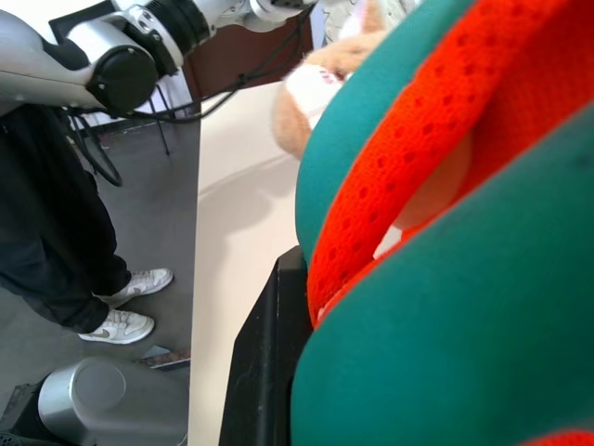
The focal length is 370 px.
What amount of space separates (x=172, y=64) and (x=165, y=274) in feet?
2.913

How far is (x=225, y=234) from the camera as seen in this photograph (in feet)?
1.173

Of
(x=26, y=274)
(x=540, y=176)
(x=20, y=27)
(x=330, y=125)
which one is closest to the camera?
(x=540, y=176)

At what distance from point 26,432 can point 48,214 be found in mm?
629

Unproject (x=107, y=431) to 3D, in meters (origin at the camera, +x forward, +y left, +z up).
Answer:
(0.331, 0.169, -0.191)

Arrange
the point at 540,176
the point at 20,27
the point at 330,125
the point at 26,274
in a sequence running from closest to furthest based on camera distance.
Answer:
the point at 540,176 < the point at 330,125 < the point at 20,27 < the point at 26,274

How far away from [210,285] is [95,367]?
149 mm

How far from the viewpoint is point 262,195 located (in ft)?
1.280

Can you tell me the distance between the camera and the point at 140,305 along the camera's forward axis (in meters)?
1.056

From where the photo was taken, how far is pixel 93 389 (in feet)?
1.095

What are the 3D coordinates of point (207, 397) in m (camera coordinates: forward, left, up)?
(0.247, 0.058, -0.119)

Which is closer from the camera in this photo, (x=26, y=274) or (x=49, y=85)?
(x=49, y=85)

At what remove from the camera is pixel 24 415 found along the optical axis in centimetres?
30.4

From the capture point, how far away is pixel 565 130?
1.50 inches

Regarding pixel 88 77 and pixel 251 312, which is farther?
pixel 88 77

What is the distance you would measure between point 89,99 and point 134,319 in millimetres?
830

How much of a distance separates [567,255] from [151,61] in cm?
32.3

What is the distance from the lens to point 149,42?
296mm

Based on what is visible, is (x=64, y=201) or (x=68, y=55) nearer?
(x=68, y=55)

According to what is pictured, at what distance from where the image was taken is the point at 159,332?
99.0 cm

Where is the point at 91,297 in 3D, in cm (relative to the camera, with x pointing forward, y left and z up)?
(92.5, 51.2, -19.2)

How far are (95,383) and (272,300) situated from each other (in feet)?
1.157

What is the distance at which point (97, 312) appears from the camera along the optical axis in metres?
0.934
